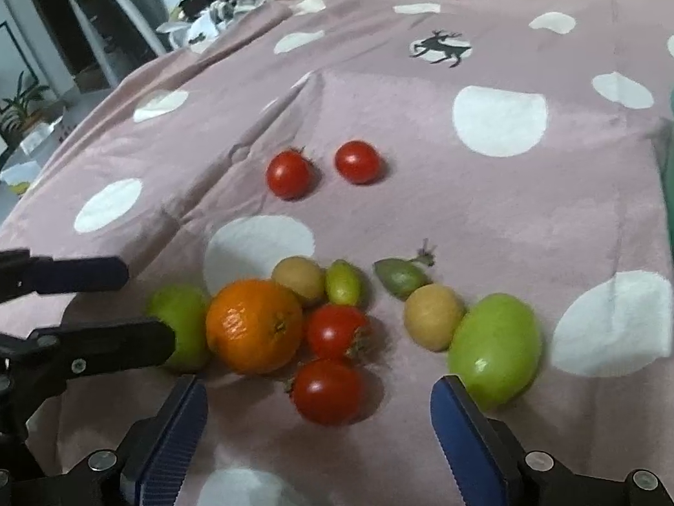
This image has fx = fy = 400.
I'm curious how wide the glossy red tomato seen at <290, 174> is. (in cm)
3.1 cm

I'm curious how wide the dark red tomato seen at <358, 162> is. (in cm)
2.8 cm

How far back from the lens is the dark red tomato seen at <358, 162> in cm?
24.4 cm

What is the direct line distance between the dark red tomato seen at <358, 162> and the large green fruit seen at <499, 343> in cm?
15.1 cm

